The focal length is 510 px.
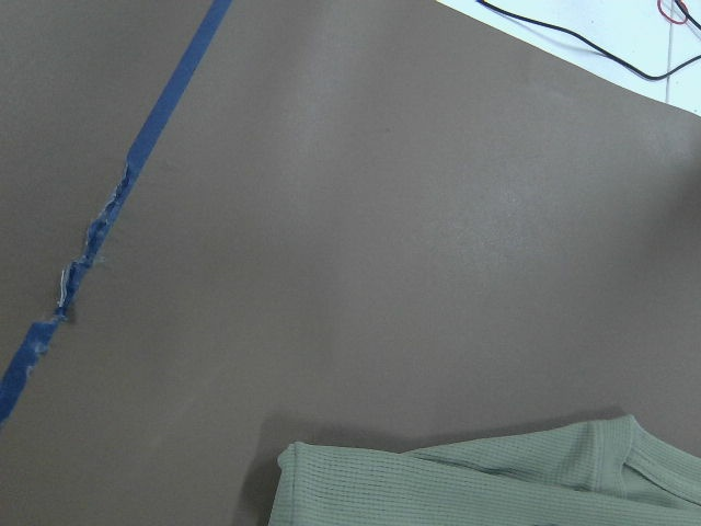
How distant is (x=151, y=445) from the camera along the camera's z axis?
0.227 metres

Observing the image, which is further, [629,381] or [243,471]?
[629,381]

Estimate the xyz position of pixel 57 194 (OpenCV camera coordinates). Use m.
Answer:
(-0.145, -0.035, 0.251)

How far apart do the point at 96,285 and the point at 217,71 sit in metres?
0.139

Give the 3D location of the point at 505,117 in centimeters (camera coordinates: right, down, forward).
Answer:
(10.2, -9.8, 33.7)

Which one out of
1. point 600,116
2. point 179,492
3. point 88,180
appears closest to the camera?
point 179,492

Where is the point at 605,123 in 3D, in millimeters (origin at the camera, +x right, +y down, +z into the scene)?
(179, -101, 359)

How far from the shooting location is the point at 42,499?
0.210 meters

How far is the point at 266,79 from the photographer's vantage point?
0.301 meters

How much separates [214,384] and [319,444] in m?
0.058

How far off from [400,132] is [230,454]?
20.5 cm

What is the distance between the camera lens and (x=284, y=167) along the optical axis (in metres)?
0.286

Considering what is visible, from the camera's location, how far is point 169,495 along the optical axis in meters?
0.223

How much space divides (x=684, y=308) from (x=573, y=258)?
0.083m

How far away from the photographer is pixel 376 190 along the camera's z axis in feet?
0.972

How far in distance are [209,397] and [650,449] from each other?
0.802 feet

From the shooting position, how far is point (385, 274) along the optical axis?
281mm

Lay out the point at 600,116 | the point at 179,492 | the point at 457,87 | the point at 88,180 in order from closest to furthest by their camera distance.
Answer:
the point at 179,492
the point at 88,180
the point at 457,87
the point at 600,116

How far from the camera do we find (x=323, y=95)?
0.307 meters

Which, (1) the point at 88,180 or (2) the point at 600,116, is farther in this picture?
(2) the point at 600,116

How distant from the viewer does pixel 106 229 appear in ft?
0.825

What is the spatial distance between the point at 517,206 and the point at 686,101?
367 millimetres

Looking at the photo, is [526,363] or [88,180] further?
[526,363]
